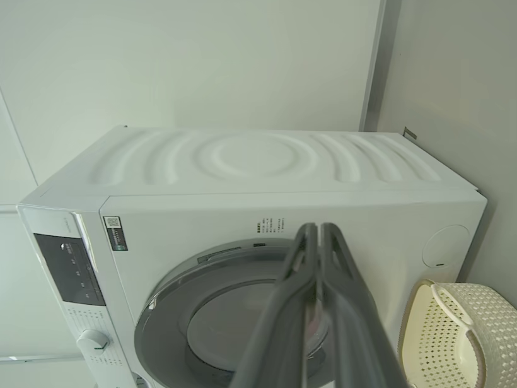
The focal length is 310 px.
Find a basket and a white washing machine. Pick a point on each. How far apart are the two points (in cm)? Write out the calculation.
Basket: at (451, 357), depth ≈ 67.7 cm
White washing machine: at (163, 219), depth ≈ 47.5 cm
Difference in the image plane ≈ 62.1 cm
Depth difference = 67.7 - 47.5 = 20.2 cm
Total distance = √(difference in the image plane² + depth difference²) = √(62.1² + 20.2²) = 65.3 cm
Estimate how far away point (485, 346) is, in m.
0.477
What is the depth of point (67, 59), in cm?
82.0
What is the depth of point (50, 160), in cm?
94.3
